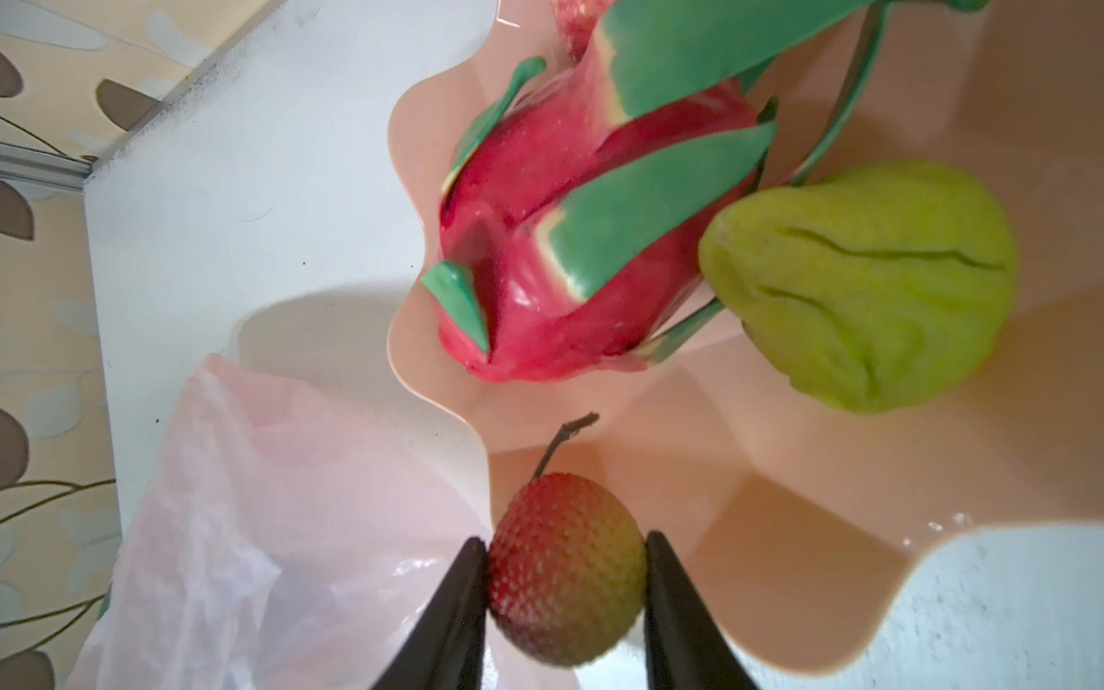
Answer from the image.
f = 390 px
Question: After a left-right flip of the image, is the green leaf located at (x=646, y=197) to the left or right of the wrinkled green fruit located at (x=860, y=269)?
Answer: right

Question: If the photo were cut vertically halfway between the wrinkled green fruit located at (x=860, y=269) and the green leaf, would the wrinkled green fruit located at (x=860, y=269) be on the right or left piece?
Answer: right

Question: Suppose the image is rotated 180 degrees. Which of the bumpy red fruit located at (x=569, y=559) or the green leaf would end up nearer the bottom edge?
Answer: the green leaf

